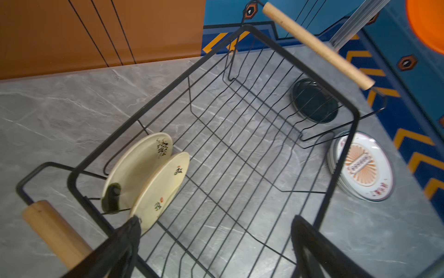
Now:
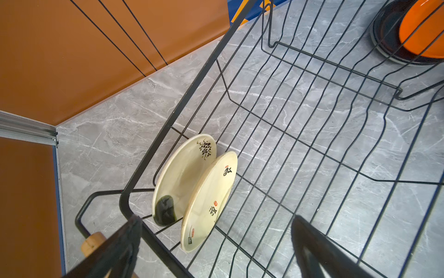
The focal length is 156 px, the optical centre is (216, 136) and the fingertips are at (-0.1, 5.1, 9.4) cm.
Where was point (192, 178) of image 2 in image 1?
[143, 174]
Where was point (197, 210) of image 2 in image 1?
[145, 200]
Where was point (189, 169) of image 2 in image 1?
[142, 164]
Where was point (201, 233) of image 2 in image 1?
[144, 225]
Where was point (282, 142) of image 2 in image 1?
[226, 155]
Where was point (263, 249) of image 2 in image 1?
[196, 244]
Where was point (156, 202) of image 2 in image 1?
[108, 186]
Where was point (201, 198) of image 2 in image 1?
[151, 190]
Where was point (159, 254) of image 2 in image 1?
[105, 231]
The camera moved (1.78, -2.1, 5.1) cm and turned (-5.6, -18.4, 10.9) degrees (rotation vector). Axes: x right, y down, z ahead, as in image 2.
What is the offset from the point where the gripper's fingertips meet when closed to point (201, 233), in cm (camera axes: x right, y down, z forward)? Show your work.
Same point in image 1: (144, 225)
Lens distortion: small
With the camera's turn undone = (144, 225) rotated by (5.6, 18.4, -10.9) degrees = (214, 206)
Shift in y = 206 - 233 = -27 px
Pixels from centre = 206 - 136 = 70 px
Depth = (focal length * move down - pixels from centre * move ahead) / shift = (156 * (-2.1) - 70 * 5.1) / (-27) = (-327.6 - 357) / (-27) = -684.6 / (-27) = 25.4 cm
Right of the camera: about -2.4 cm
Down from the camera: about 14.7 cm
Offset = (right, down, depth) - fingertips = (-2.4, 14.7, 25.4) - (-0.1, 5.1, 9.4) = (-2.3, 9.6, 16.0) cm
Between the fingers? no
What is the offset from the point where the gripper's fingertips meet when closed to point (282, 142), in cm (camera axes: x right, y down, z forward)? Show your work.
Same point in image 1: (226, 155)
Lens distortion: small
With the camera's turn undone = (226, 155) rotated by (5.6, 18.4, -10.9) degrees = (281, 133)
Shift in y = 133 - 142 = -9 px, too small to triangulate
Depth by eye: about 32.3 cm
Right of the camera = (x - centre x) * depth / focal length = (282 - 216) * 32.3 / 156 = 13.7 cm
Down from the camera = (y - centre y) * depth / focal length = (142 - 136) * 32.3 / 156 = 1.2 cm
Offset = (right, down, depth) - fingertips = (13.7, 1.2, 32.3) - (-0.1, 5.1, 9.4) = (13.8, -3.9, 22.9) cm
Between the fingers? no
